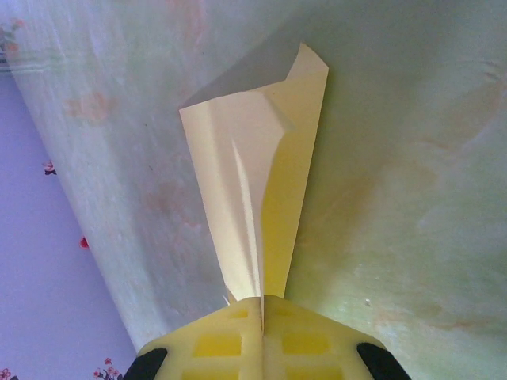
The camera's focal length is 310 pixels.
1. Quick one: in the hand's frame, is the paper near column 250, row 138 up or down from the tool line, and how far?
1.8 in up
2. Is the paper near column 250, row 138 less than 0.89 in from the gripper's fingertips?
nope
